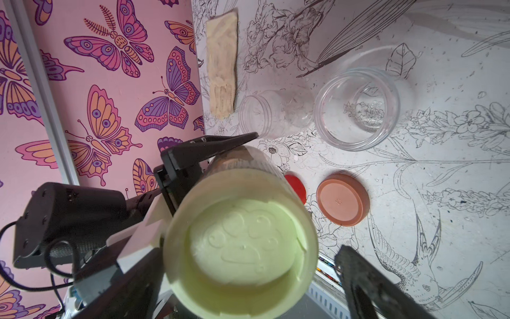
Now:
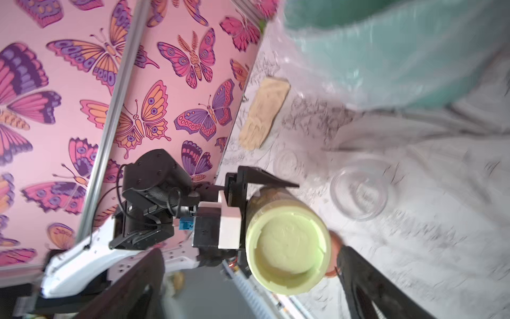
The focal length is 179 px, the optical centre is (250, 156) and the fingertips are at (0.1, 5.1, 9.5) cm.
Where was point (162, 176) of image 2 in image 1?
[46, 224]
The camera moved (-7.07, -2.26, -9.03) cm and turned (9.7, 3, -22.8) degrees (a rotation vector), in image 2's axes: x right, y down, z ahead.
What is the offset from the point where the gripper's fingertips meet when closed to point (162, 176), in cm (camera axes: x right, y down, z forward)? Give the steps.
In image 1: (46, 224)
Lens distortion: small
With the camera's turn undone = (46, 224) rotated by (-9.7, -3, 22.8) degrees = (-5, 167)
Parallax in x = -5 - 162 = -167 px
Pixels from centre = -5 - 250 = -255 px
Depth = (focal length × move right - pixels from centre × move ahead) / parallax = (179 × (-7.07) - (-255) × (-9.03)) / (-167) = (-1265.53 - 2302.65) / (-167) = -3568.18 / (-167) = 21.4 cm
Right of the camera ≈ -10.6 cm
Down from the camera ≈ 2.2 cm
Offset = (right, down, depth) - fingertips = (-10.6, 2.2, 21.4) - (0.1, 5.1, 9.5) = (-10.7, -2.9, 11.9) cm
Between the fingers? no
